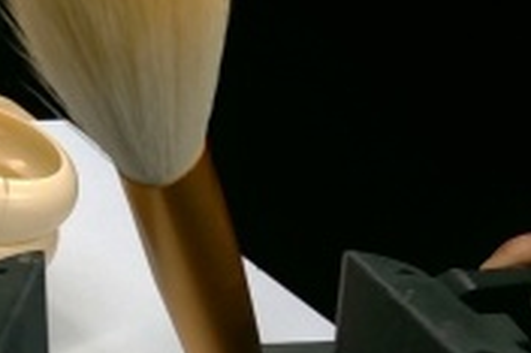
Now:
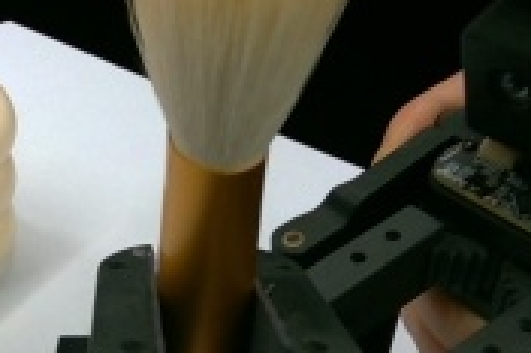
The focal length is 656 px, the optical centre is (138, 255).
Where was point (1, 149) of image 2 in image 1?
[56, 218]
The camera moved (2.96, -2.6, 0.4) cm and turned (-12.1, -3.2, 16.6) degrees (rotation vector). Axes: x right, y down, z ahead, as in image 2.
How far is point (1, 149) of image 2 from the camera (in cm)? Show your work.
Same point in image 1: (56, 218)
Lens distortion: small
Without the rotation = (56, 218) rotated by (12.1, 3.2, -16.6) degrees = (63, 99)
Parallax in x = 63 − 1 = 62 px
Pixels from centre = 63 − 138 = -75 px
Depth = (focal length × move right − pixels from centre × move ahead) ÷ parallax = (656 × 2.96 − (-75) × 0.4) ÷ 62 = (1941.76 − (-30)) ÷ 62 = 1971.76 ÷ 62 = 31.8 cm
